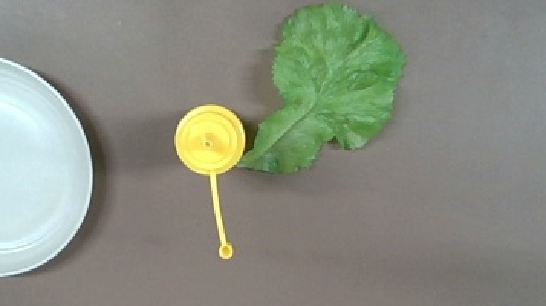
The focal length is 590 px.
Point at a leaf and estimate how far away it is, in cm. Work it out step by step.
Position in the image: (338, 65)
Opposite edges: (306, 166), (356, 12)
Apparent span = √((356 - 306)² + (166 - 12)²) = 162 px
Actual span ≈ 13.9 cm
Distance from the camera = focal length × actual span / apparent span = 590 × 13.9 / 162 = 50.6 cm
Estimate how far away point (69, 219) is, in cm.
54.0
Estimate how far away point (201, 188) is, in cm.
55.0
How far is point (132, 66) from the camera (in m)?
0.53
